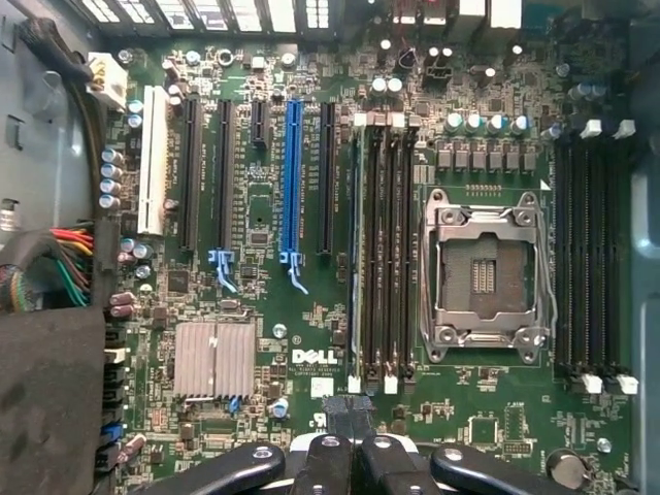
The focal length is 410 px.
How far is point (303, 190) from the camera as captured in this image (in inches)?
9.77

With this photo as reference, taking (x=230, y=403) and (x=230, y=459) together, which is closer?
(x=230, y=459)

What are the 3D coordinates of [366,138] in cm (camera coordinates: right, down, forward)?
(2.3, -6.9, 24.6)

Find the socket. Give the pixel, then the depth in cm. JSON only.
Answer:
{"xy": [485, 272], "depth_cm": 24.5}

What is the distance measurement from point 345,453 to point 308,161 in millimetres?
187

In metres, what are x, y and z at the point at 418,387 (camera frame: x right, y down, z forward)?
(0.053, 0.081, 0.243)

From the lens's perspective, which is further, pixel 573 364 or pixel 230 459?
pixel 573 364

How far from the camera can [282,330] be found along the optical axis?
0.795 ft

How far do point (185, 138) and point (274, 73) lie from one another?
69 mm

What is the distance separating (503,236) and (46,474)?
25.9 cm

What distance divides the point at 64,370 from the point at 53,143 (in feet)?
0.39

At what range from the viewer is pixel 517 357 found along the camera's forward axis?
24.4 centimetres

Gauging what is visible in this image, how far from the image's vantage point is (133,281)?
0.801 ft

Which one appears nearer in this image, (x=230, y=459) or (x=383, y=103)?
(x=230, y=459)

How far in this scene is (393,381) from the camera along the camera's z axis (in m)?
0.23

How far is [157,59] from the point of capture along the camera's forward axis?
25.1 cm

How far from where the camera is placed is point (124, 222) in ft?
0.80

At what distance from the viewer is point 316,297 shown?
245 millimetres
